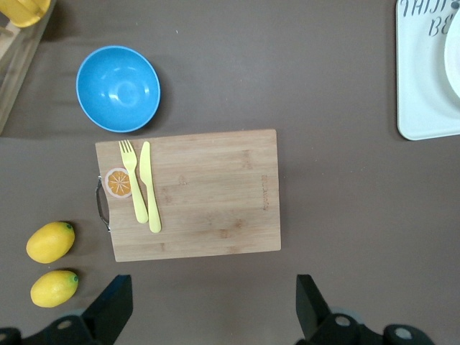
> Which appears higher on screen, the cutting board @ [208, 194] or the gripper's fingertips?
the cutting board @ [208, 194]
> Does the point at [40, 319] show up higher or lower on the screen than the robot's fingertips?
lower
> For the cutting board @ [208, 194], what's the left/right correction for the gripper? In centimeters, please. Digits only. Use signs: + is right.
-3.4
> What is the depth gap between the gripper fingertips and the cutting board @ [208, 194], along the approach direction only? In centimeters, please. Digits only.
35.9
